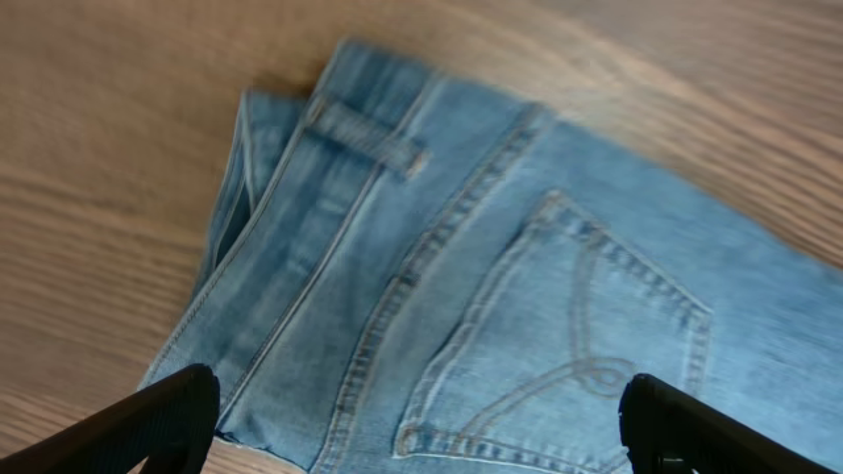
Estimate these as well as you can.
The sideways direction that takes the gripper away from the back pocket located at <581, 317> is left.
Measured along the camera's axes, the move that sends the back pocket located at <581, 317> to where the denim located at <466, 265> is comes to 57 mm left, 26 mm up and 9 mm back.
